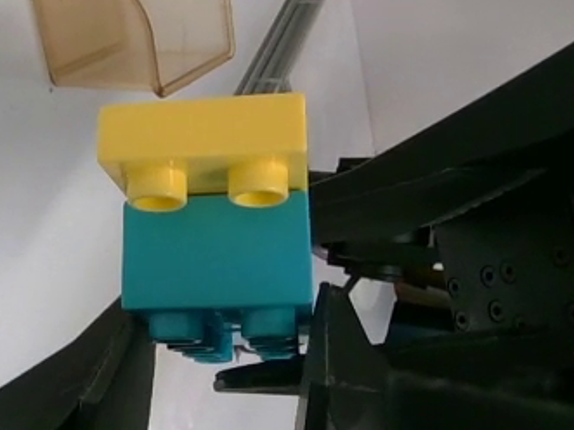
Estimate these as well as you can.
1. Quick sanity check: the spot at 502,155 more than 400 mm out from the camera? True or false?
false
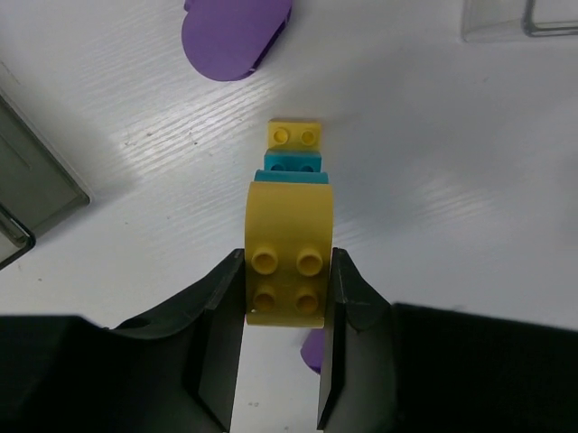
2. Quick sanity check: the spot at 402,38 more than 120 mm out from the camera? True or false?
true
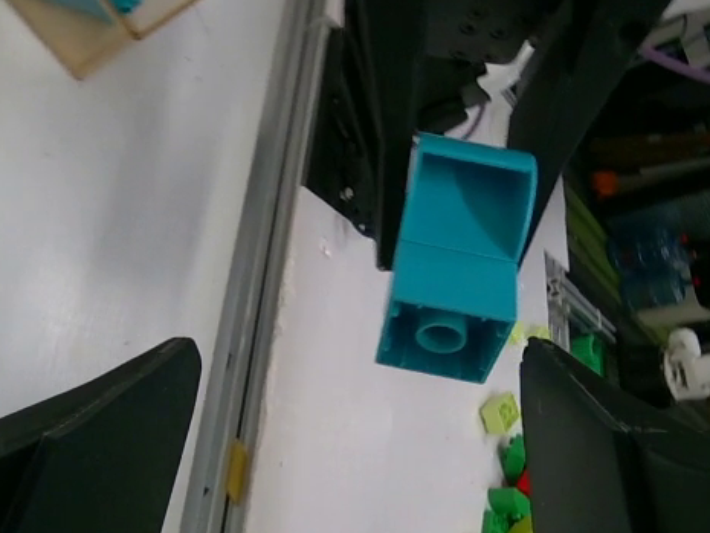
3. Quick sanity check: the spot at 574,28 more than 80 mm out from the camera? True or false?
true
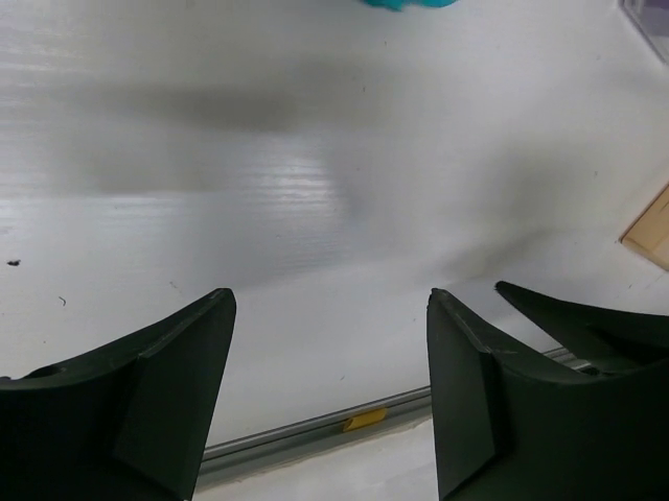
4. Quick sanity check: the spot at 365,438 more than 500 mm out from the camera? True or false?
false
